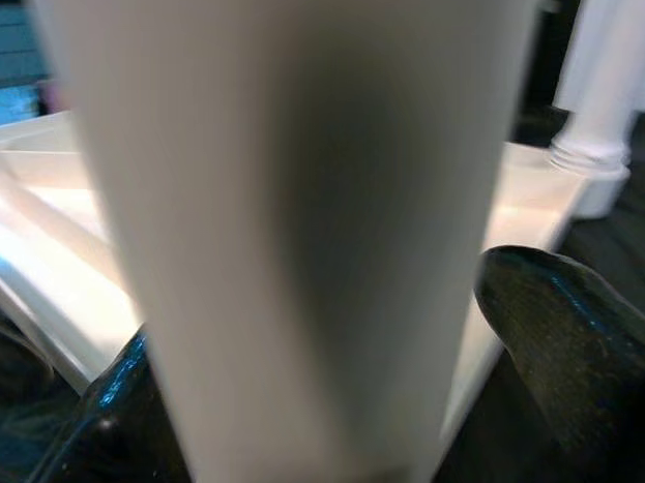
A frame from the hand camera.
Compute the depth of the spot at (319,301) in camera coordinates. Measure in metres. From where the picture was taken, the spot at (319,301) is about 0.063 m away.
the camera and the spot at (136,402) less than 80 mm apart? Yes.
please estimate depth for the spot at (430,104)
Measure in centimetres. The estimated depth of the spot at (430,104) from the camera is 7.8 cm.
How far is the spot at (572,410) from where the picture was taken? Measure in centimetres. In camera coordinates, the spot at (572,410) has a depth of 6.7 cm.
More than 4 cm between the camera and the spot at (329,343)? Yes.
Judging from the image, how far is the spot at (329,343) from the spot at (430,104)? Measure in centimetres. Taking depth into account, the spot at (329,343) and the spot at (430,104) are 4.7 cm apart.
